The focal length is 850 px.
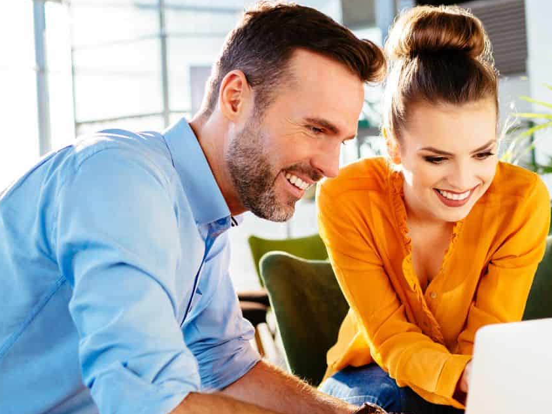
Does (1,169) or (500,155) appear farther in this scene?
(1,169)

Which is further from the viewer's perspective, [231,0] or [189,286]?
[231,0]

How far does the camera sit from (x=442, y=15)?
1939mm

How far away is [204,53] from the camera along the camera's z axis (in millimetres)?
8857

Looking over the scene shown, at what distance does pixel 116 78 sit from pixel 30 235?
25.5ft

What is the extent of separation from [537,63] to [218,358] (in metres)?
4.78

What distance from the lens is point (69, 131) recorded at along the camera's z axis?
8726 millimetres

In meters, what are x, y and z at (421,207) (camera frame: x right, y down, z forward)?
(0.33, 0.00, 1.91)

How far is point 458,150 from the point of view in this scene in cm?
178

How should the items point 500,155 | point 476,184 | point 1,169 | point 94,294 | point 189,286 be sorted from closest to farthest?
point 94,294 < point 189,286 < point 476,184 < point 500,155 < point 1,169

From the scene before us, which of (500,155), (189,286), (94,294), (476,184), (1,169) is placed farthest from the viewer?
(1,169)

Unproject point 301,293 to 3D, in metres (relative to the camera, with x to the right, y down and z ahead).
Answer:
(0.07, 0.22, 2.19)

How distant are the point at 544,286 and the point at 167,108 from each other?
686 cm

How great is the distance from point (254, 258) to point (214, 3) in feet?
18.7

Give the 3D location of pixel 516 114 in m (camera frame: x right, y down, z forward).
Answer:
(0.63, -0.24, 2.25)

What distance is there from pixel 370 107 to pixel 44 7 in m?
3.49

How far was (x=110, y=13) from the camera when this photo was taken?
8.75 m

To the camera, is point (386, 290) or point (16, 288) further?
point (386, 290)

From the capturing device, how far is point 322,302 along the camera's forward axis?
2221 mm

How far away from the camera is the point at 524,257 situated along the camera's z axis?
185 centimetres

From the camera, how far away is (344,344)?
6.34 feet

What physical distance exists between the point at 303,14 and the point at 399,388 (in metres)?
0.76

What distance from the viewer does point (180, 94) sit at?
8.76 meters
